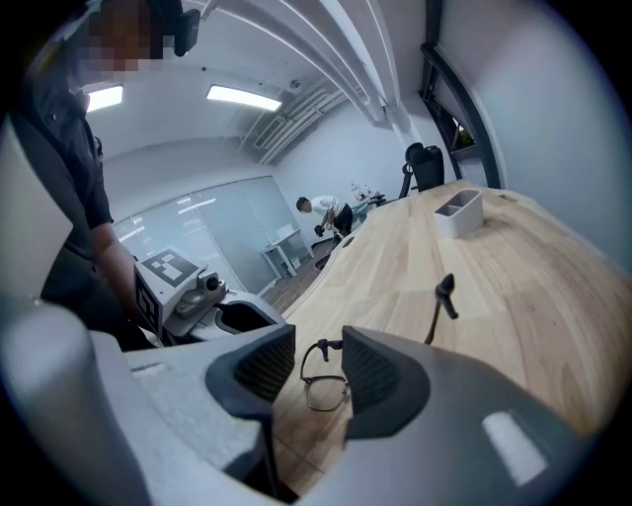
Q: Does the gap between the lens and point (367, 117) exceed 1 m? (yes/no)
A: yes
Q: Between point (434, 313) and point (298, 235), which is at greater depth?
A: point (298, 235)
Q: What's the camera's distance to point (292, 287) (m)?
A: 2.63 m
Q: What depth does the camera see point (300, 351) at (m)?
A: 0.25 m
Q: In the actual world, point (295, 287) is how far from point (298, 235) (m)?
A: 1.62 m
